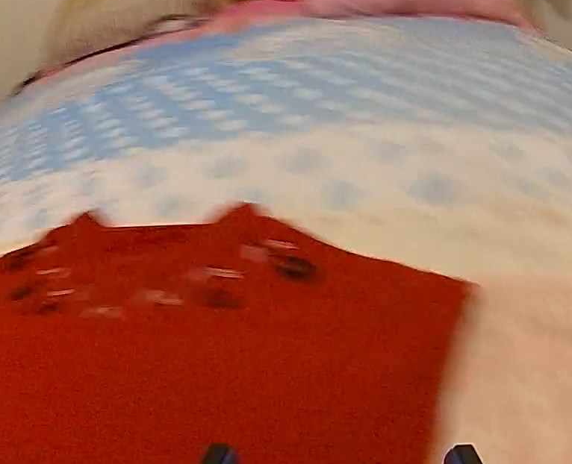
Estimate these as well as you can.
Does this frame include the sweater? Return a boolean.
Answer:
True
